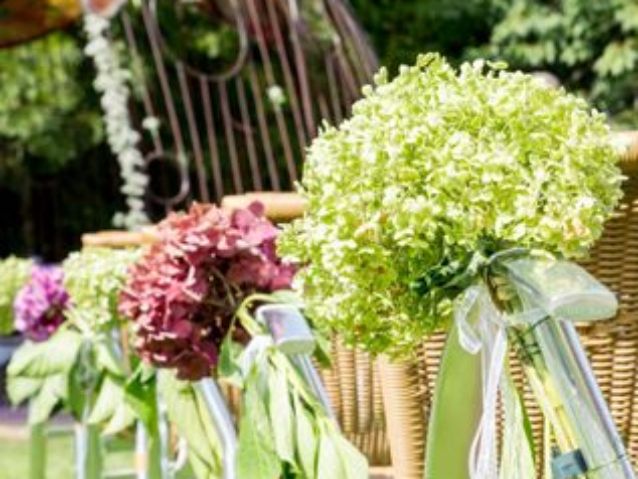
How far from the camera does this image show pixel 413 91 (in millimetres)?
1263

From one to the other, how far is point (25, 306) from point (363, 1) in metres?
9.43

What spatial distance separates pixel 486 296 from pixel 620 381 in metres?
0.62

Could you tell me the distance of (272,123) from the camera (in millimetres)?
13415

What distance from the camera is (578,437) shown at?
111 centimetres

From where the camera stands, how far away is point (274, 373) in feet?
5.72

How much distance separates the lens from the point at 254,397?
5.66 feet

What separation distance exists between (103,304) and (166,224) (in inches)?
36.7

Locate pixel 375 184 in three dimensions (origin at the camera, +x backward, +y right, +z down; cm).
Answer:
(-124, 4, -4)

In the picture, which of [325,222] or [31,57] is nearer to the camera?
[325,222]

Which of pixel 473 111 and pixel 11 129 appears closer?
pixel 473 111

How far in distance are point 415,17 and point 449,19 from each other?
0.37 metres

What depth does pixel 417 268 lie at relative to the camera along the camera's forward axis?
125 centimetres

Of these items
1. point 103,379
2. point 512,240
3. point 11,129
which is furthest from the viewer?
point 11,129

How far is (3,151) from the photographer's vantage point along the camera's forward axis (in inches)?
516

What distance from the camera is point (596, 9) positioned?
12.1 metres

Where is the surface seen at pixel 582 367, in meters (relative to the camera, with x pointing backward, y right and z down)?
(-1.11, 0.19, 0.09)

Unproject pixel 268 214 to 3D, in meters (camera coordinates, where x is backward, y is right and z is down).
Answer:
(-2.05, -0.07, -0.03)

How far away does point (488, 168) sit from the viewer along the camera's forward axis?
3.94ft

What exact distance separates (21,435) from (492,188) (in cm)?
822

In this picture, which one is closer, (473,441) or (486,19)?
(473,441)

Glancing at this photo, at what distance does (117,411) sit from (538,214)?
6.47ft

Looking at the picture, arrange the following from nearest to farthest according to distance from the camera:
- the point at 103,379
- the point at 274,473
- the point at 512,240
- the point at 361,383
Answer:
the point at 512,240
the point at 274,473
the point at 361,383
the point at 103,379
